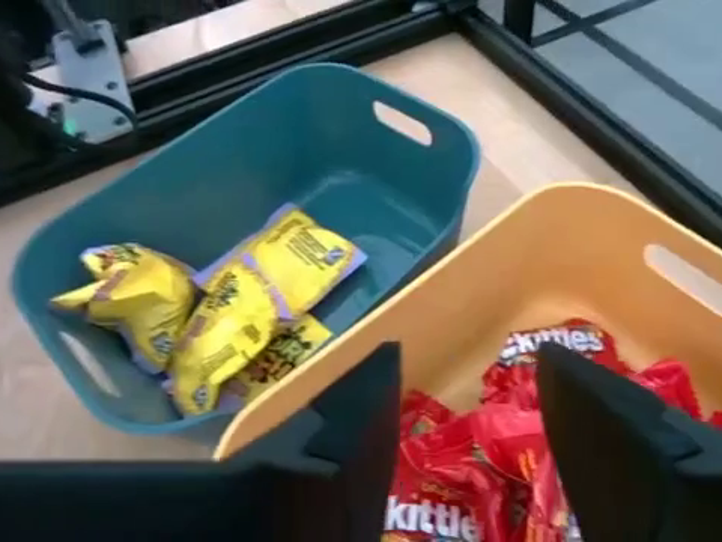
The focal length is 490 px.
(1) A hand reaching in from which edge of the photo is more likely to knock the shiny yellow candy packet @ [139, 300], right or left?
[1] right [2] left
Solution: 2
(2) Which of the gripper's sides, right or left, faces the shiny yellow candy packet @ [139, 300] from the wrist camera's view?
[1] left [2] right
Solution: 1
